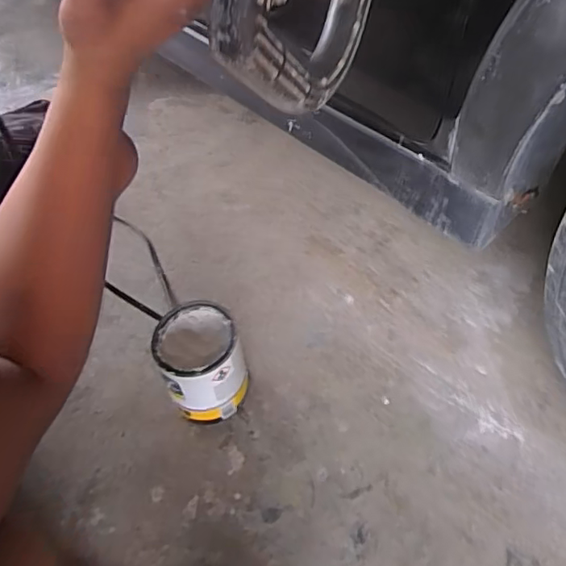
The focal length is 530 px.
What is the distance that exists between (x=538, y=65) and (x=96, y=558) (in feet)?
2.133

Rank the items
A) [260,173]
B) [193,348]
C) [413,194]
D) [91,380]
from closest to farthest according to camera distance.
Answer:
[413,194] → [193,348] → [91,380] → [260,173]

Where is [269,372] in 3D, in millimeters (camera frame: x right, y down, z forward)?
(-14, 112, 740)

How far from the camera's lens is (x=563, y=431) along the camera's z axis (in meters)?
0.670

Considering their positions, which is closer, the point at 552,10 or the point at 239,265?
the point at 552,10

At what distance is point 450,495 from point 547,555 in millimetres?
110

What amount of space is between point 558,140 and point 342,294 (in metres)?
0.386

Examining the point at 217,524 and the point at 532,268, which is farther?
the point at 532,268

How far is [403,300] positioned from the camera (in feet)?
2.620

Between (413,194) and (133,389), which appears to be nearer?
(413,194)

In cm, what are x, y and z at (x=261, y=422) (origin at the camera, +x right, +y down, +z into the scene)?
(-2.3, 16.8, 71.3)

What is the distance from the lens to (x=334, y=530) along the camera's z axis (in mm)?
630

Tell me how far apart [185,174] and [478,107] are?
2.193ft

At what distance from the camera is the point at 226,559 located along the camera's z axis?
630 mm

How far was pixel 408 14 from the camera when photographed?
52.4cm

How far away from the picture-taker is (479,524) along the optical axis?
2.012ft

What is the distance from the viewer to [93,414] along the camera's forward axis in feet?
2.411

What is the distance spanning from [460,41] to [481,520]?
523 mm

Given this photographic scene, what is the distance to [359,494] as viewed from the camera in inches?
25.56

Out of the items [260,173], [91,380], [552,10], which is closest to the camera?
[552,10]

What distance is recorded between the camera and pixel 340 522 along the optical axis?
63.5 cm

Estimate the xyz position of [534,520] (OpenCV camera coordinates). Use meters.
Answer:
(0.281, 0.255, 0.617)

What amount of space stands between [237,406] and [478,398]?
0.311 metres
